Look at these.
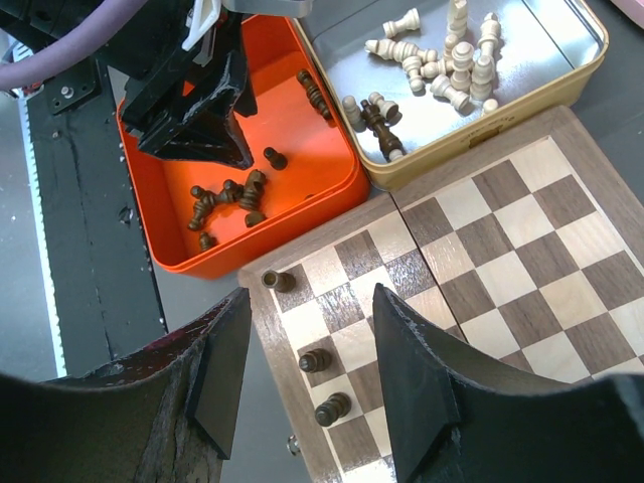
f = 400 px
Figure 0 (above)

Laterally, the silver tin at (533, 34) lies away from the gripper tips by 0.18 m to the right.
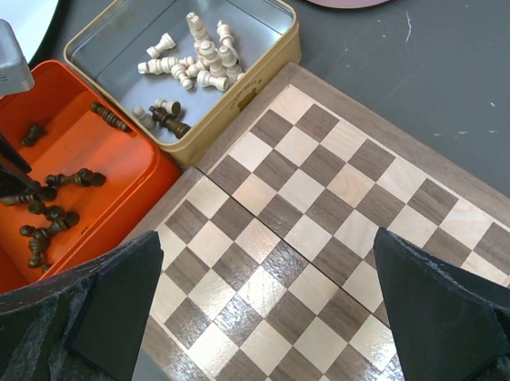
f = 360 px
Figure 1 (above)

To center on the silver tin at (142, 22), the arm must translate left.
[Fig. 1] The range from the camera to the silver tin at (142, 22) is 0.41 m.
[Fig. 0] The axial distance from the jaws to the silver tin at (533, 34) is 0.26 m.
